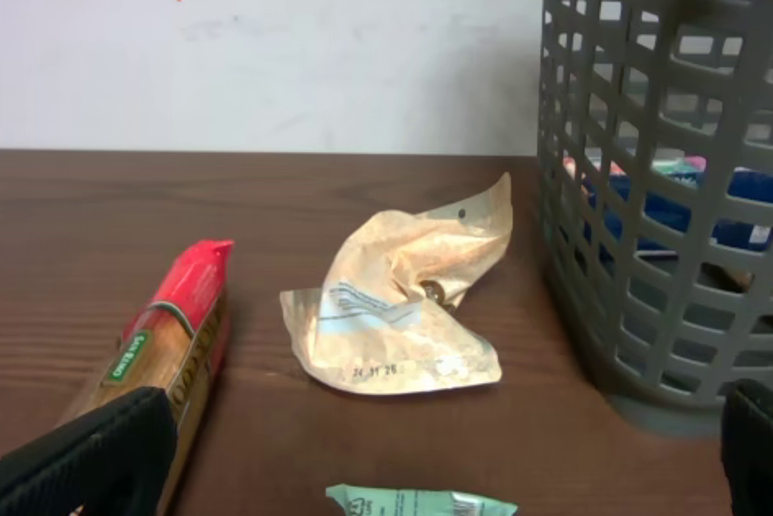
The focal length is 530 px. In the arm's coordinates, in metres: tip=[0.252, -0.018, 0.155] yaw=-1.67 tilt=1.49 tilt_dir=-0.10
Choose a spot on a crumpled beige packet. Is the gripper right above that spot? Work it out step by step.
Crumpled beige packet: at (397, 303)
Going straight down, the gripper lands: below the picture
Gap right in the picture ~ -0.011 m
Gap up in the picture ~ 0.188 m
Picture right, in the arm's axes = (cos(yaw), sin(yaw)) = (cos(-1.67), sin(-1.67)) = (-0.099, -0.995)
Picture up, in the arm's axes = (-sin(yaw), cos(yaw)) = (0.995, -0.099)
Move = gap right * picture right + gap up * picture up = -0.011 * (-0.099, -0.995) + 0.188 * (0.995, -0.099) = (0.188, -0.008) m
Goal = tip + move = (0.252, -0.018) + (0.188, -0.008) = (0.440, -0.026) m
Distance to move = sqrt(0.188**2 + (-0.008)**2) = 0.188 m
Lined up (within 0.02 m)? 0.188 >= 0.02, so no
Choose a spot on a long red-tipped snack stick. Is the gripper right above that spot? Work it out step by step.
Long red-tipped snack stick: at (176, 344)
Going straight down, the gripper lands: below the picture
Gap right in the picture ~ -0.116 m
Gap up in the picture ~ 0.130 m
Picture right, in the arm's axes = (cos(yaw), sin(yaw)) = (cos(-1.67), sin(-1.67)) = (-0.099, -0.995)
Picture up, in the arm's axes = (-sin(yaw), cos(yaw)) = (0.995, -0.099)
Move = gap right * picture right + gap up * picture up = -0.116 * (-0.099, -0.995) + 0.130 * (0.995, -0.099) = (0.141, 0.103) m
Goal = tip + move = (0.252, -0.018) + (0.141, 0.103) = (0.393, 0.085) m
Distance to move = sqrt(0.141**2 + 0.103**2) = 0.175 m
Lined up (within 0.02 m)? 0.175 >= 0.02, so no
